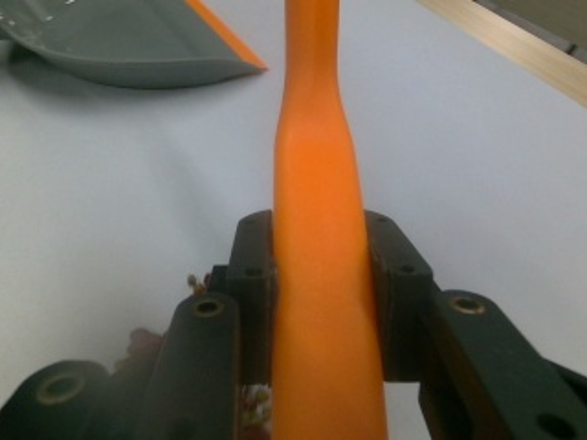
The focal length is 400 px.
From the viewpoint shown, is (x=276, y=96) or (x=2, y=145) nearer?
(x=2, y=145)

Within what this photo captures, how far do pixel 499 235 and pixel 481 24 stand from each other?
28.1 centimetres

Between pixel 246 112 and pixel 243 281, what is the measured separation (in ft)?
0.655

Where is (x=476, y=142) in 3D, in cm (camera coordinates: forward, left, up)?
(25.9, -11.7, 5.0)

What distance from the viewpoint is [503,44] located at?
1.230 ft

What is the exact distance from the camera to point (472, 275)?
0.199 m

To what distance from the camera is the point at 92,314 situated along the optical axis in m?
0.168

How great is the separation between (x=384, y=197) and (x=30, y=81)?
240 millimetres

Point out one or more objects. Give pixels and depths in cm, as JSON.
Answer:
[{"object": "orange handle", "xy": [314, 184], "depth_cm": 7.8}, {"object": "dustpan", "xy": [116, 41], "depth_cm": 28.7}]

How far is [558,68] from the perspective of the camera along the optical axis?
0.362 m

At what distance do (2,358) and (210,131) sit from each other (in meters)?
0.156

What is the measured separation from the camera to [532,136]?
268 millimetres

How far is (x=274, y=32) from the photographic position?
1.041 feet

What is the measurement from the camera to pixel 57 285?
17.4cm

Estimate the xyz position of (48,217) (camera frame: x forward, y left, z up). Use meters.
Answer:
(0.194, 0.123, 0.001)

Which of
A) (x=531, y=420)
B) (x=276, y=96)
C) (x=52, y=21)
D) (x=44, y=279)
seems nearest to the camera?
(x=531, y=420)

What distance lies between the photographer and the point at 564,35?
3.923ft

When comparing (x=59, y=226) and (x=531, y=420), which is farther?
(x=59, y=226)
